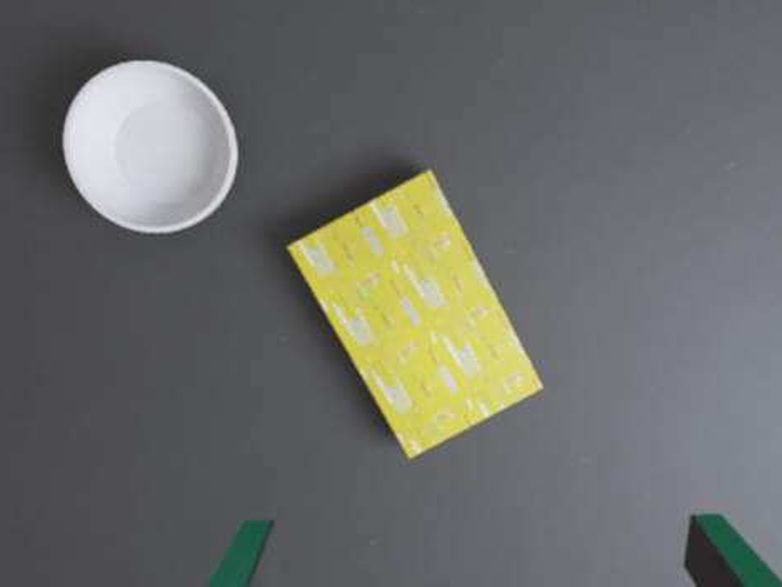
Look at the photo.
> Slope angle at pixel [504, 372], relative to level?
0°.
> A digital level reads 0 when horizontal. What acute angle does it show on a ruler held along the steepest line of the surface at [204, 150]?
0°.
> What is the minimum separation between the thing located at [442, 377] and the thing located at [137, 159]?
5 cm.
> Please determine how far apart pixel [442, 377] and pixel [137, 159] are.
25 cm.
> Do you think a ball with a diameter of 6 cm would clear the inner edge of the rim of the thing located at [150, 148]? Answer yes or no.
Yes.
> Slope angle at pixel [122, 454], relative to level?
0°.
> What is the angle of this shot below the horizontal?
81°.
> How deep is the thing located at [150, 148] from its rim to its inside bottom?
2 cm.
